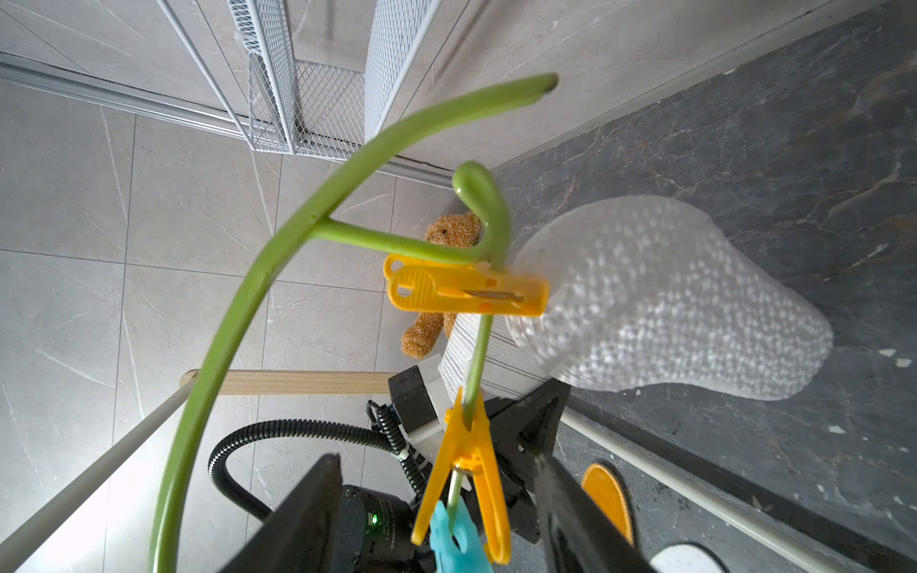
- What lateral offset separates the yellow clip at (466, 450) from the gripper's fingertips? Roughly is fine. Say it as you would aloud.
- one centimetre to the right
